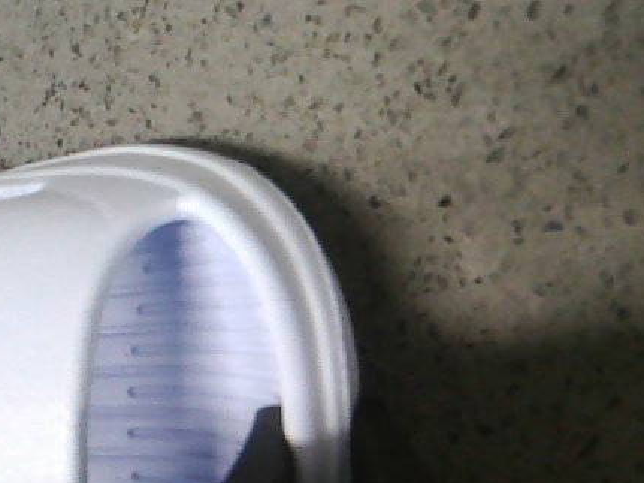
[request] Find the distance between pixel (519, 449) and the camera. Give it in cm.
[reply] about 12.4 cm
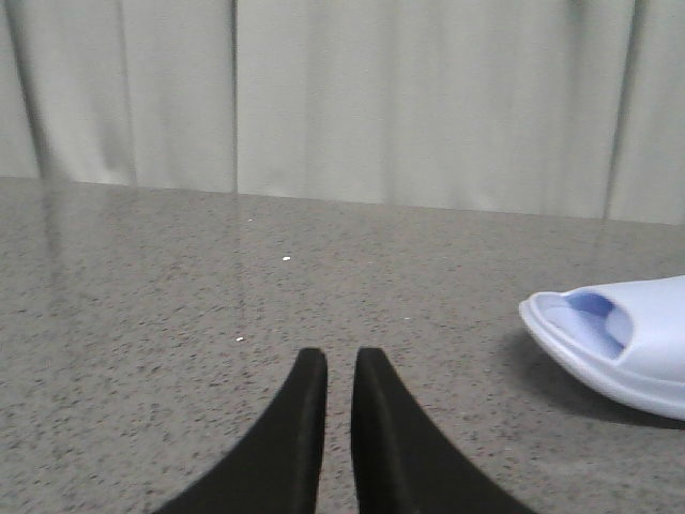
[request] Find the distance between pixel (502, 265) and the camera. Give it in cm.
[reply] about 47.4 cm
